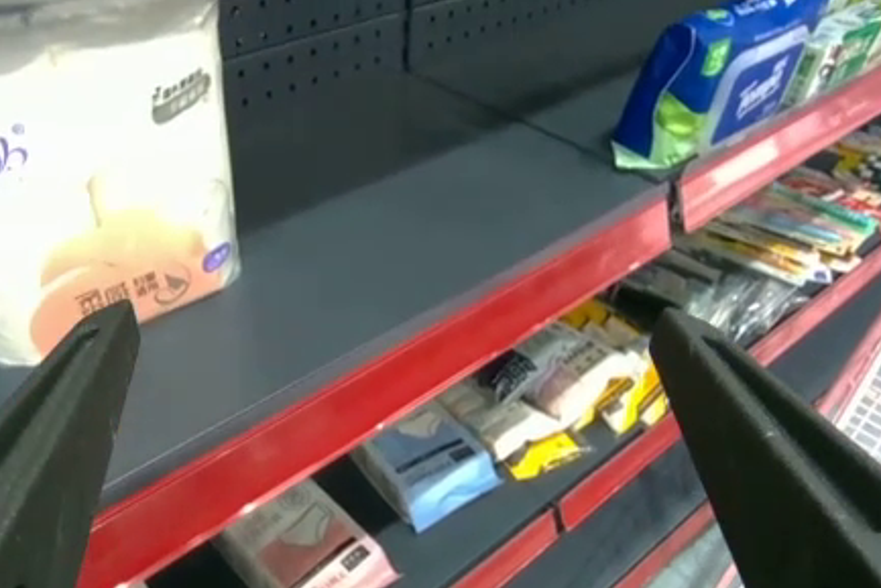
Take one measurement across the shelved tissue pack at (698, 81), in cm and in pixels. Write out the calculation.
Actual size ≈ 15.7 cm
Edge pixels: (618, 122), (815, 24)
Size in the image = √((815 − 618)² + (122 − 24)²) = 220 px
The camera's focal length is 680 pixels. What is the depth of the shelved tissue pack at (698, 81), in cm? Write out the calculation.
Distance = focal length × actual size / size in the image = 680 × 15.7 / 220 = 48.5 cm
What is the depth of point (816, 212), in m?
1.135
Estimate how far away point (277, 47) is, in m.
0.584
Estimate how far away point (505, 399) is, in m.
0.811
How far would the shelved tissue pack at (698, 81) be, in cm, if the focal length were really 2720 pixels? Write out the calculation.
Distance = focal length × actual size / size in the image = 2720 × 15.7 / 220 = 194.1 cm
